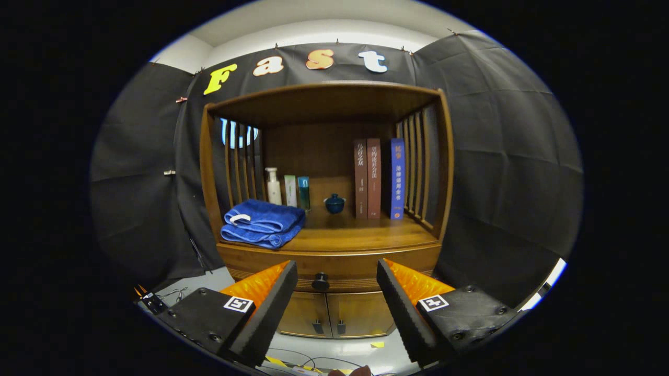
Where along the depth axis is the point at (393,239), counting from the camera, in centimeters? 36.5 centimeters
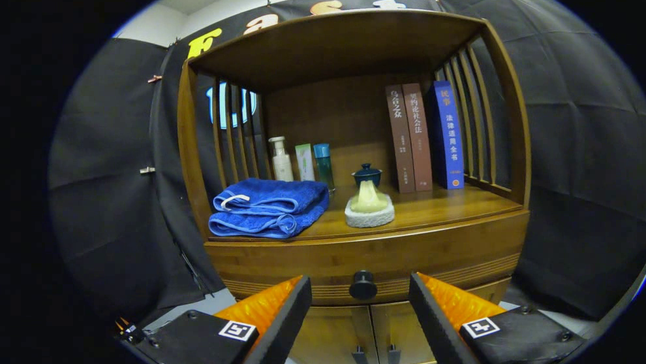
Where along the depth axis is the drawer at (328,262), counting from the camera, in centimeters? 27.2 centimeters
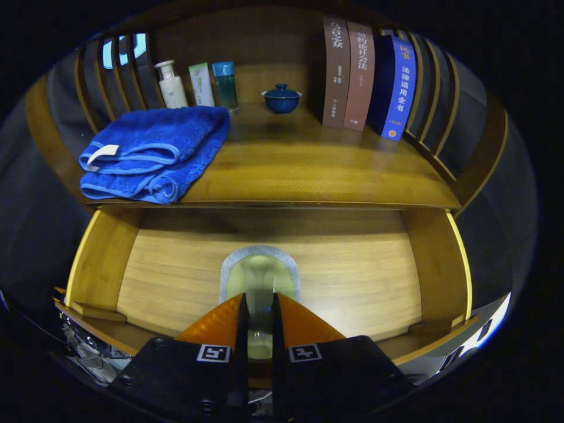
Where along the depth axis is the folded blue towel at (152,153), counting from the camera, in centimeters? 15.5 centimeters
